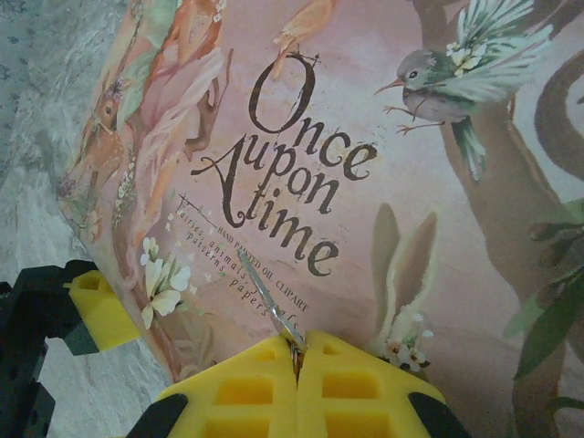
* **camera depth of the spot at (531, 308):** 6.9cm
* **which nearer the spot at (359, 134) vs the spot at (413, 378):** the spot at (413, 378)
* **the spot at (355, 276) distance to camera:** 9.0cm
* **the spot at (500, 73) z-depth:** 7.8cm
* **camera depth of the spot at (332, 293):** 9.3cm
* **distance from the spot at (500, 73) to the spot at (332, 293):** 6.4cm
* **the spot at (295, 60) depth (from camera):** 11.1cm
